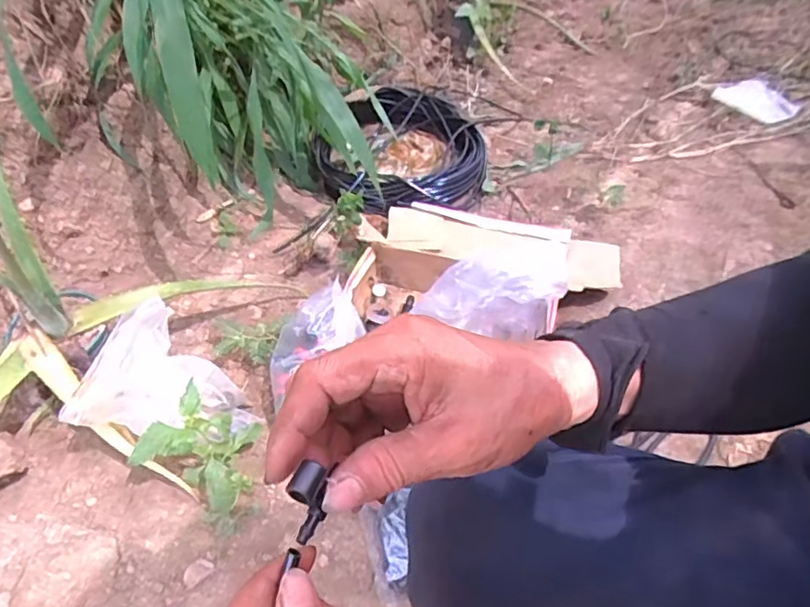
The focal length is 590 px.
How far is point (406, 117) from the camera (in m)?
1.113
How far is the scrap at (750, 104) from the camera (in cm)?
139.0
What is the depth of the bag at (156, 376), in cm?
76.3
